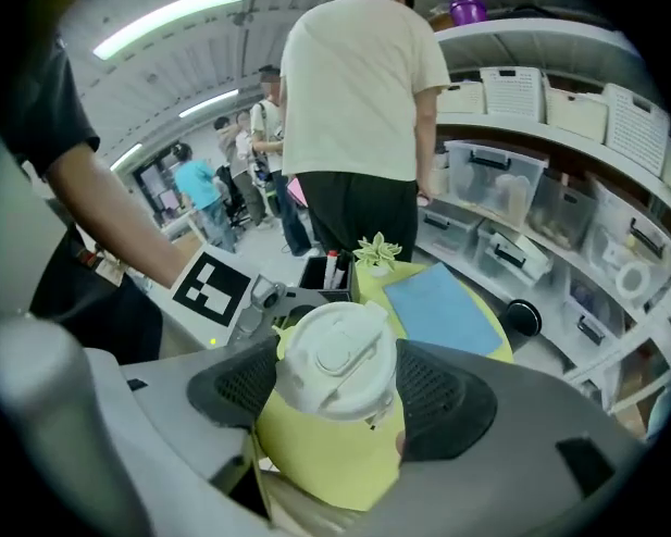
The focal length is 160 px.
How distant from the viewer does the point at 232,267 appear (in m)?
0.141

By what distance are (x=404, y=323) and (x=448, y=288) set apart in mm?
127

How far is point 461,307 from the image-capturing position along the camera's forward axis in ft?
0.911

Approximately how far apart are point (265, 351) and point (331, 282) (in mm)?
232

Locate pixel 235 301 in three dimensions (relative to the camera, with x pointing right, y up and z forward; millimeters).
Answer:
(-90, -30, 134)

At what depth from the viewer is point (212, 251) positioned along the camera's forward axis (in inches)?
5.30

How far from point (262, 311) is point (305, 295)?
0.060m

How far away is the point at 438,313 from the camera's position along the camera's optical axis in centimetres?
28.8

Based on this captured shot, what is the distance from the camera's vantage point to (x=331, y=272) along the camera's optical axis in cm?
30.1

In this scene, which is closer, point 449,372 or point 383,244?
point 449,372

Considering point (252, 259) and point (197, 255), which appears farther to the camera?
point (252, 259)

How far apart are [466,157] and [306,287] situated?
31.65 inches

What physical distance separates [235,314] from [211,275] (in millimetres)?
41

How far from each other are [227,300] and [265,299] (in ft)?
0.119

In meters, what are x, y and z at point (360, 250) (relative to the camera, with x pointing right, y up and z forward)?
(0.056, 0.040, 0.364)

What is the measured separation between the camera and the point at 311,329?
120 mm

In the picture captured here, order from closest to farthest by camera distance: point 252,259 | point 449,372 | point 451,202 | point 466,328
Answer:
point 449,372 → point 466,328 → point 451,202 → point 252,259

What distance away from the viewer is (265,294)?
153 mm

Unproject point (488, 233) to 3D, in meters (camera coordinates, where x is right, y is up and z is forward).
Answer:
(0.814, 0.180, 0.671)

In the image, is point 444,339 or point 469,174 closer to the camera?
point 444,339

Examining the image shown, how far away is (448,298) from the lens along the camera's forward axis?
0.299 metres

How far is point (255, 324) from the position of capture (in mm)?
149

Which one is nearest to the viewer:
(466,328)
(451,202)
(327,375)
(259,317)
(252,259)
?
(327,375)
